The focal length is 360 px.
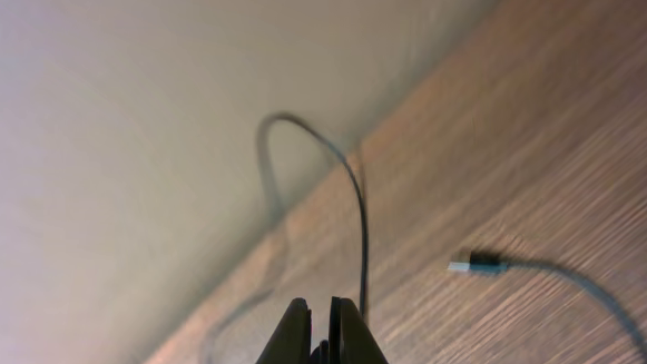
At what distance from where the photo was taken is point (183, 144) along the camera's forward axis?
0.894 ft

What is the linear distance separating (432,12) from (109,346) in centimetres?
44.3

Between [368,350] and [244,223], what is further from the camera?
[244,223]

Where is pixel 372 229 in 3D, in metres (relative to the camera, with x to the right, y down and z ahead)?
(0.041, 0.040, 0.300)

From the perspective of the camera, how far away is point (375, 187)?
0.316 m

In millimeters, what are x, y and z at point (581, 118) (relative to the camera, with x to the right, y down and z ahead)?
(177, -43, 244)

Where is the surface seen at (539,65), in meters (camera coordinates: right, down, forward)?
(0.168, -0.091, 0.278)

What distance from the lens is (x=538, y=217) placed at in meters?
0.233

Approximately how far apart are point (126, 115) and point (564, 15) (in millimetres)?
337

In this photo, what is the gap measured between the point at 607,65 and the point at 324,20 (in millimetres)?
202

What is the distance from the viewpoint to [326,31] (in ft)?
0.901

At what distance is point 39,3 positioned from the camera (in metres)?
0.187

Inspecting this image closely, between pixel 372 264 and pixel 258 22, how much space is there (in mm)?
197

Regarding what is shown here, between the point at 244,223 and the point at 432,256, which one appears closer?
the point at 432,256

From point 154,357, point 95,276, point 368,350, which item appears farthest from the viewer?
point 154,357

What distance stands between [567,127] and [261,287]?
282mm

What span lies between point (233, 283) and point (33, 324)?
0.545 feet

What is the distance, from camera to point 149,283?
0.338 metres

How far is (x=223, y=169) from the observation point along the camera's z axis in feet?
0.996

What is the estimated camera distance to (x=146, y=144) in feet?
0.848

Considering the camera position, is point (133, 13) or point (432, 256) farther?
point (432, 256)

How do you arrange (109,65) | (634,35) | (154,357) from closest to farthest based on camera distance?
(109,65)
(634,35)
(154,357)

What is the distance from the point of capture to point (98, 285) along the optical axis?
31.1 centimetres
